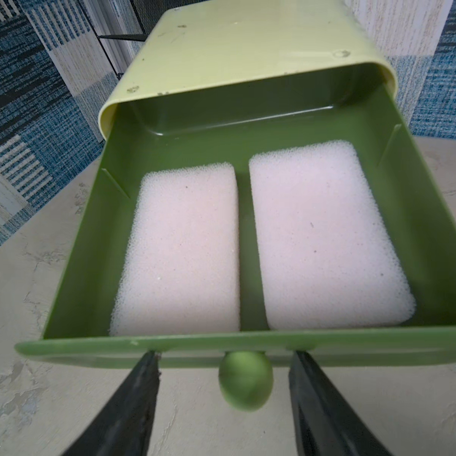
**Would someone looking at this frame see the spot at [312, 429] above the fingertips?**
no

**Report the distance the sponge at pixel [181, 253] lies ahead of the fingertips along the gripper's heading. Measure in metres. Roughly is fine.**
0.08 m

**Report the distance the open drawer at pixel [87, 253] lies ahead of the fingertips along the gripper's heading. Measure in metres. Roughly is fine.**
0.07 m

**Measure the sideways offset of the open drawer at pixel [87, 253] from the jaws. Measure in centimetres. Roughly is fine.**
left: 9 cm

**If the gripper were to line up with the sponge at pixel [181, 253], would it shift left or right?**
left

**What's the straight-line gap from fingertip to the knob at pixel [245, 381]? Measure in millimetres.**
10 mm

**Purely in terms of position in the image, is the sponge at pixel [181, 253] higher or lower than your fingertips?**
higher

